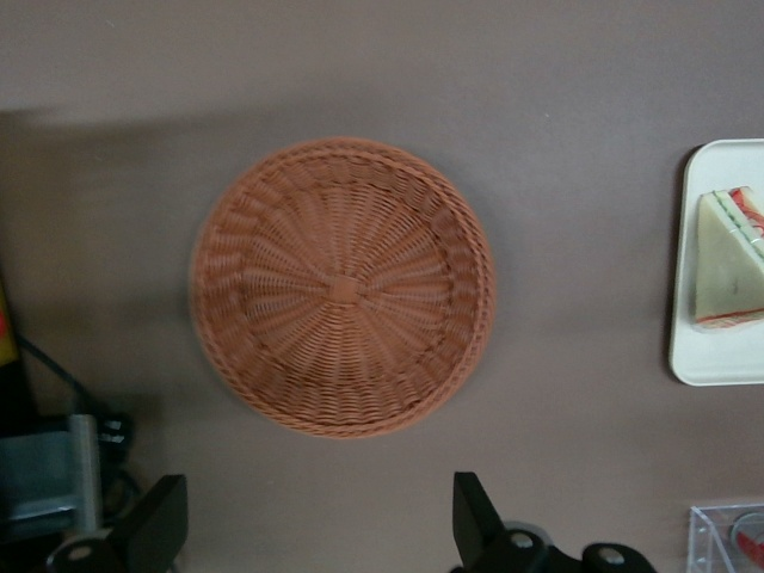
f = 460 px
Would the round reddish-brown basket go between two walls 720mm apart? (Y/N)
Y.
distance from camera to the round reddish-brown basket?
476mm.
